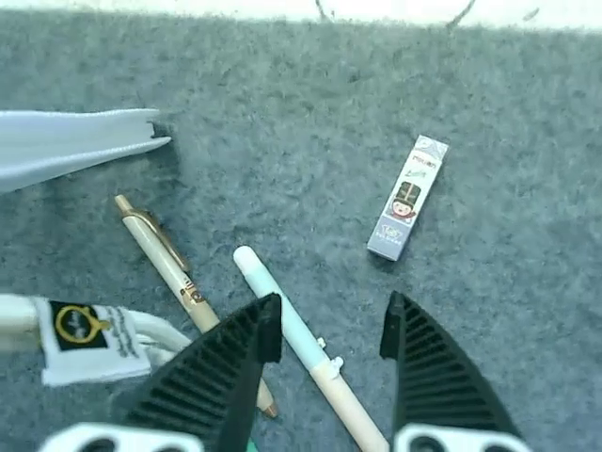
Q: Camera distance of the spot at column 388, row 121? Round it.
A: Approx. 22 cm.
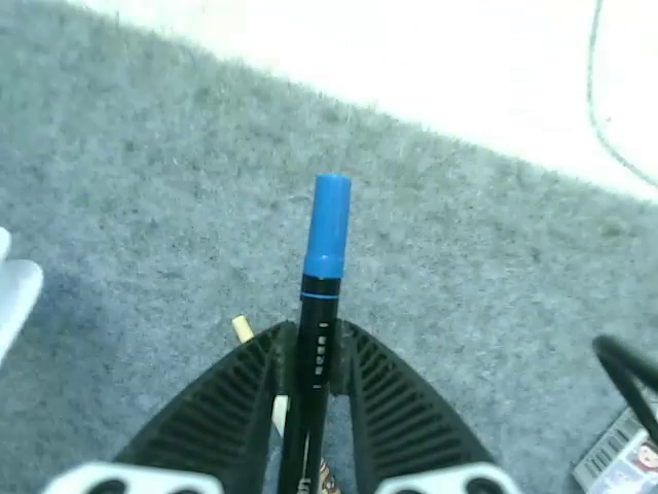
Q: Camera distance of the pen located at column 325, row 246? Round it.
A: Approx. 11 cm.
